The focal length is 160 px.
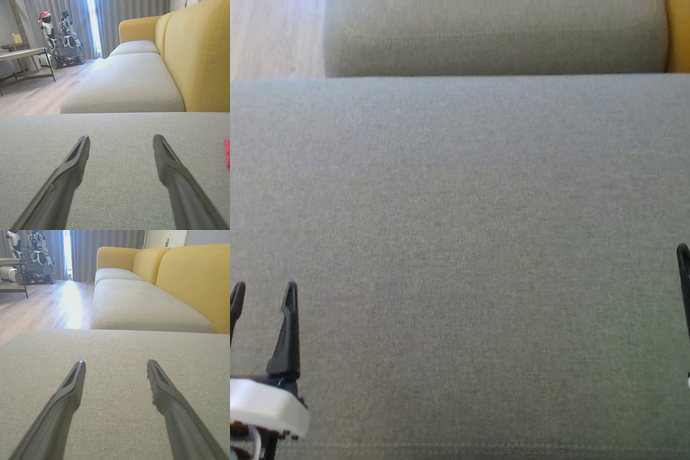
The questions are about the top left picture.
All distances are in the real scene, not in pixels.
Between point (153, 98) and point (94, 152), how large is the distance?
0.41 meters

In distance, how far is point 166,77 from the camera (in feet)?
2.77

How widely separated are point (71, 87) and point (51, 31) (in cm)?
210.4

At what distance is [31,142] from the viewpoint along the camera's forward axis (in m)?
0.40

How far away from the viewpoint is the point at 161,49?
1.68 metres

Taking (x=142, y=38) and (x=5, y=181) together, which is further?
(x=142, y=38)

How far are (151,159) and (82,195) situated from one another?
14.1 centimetres

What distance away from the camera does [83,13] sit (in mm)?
3495

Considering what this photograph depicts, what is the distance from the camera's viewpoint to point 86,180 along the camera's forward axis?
27.2 cm

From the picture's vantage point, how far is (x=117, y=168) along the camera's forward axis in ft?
0.93

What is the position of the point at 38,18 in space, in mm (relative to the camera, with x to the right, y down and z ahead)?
(-1604, -2021, 3454)

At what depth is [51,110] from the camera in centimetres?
153.4

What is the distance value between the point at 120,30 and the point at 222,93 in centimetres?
267.4

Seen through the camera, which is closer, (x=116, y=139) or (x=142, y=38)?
(x=116, y=139)

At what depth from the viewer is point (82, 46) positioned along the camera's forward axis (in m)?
3.53

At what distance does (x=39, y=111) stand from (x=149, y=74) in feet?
3.76

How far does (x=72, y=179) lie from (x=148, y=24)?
294.7cm

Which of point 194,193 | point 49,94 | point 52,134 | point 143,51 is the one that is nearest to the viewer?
point 194,193

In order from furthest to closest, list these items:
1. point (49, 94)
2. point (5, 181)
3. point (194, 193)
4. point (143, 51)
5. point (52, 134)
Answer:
point (49, 94) → point (143, 51) → point (52, 134) → point (5, 181) → point (194, 193)

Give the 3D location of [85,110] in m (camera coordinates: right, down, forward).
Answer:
(-0.128, -0.018, 0.699)

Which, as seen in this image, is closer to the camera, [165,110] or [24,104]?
[165,110]

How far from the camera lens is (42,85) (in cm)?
234.1

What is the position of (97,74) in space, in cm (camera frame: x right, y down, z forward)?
(-10.8, -25.9, 102.2)
